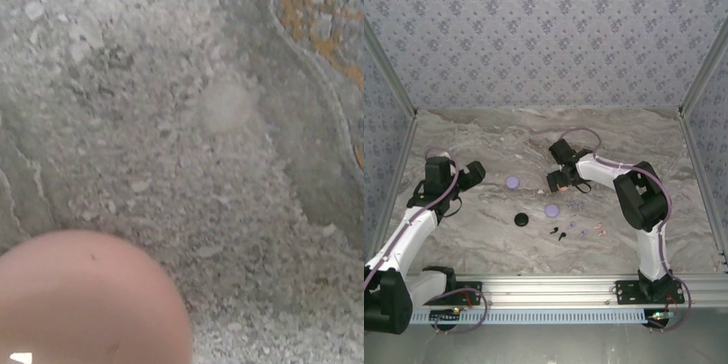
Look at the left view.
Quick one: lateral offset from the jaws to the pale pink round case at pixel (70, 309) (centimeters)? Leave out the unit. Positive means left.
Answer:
+1.9
